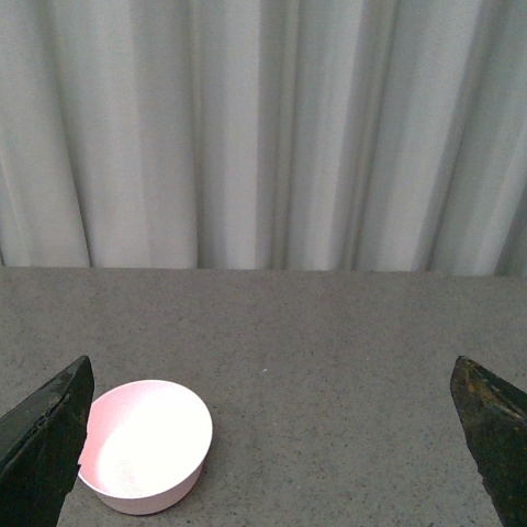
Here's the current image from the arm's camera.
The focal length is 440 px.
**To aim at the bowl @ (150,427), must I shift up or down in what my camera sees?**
I'd say down.

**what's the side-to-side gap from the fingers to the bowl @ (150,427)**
It comes to 8.6 cm to the left.

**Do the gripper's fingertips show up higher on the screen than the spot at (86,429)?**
Yes.

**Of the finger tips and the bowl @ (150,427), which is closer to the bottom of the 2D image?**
The bowl @ (150,427) is nearer the bottom of the 2D image than the finger tips.

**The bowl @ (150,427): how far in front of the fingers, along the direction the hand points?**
Around 22.2 cm forward.

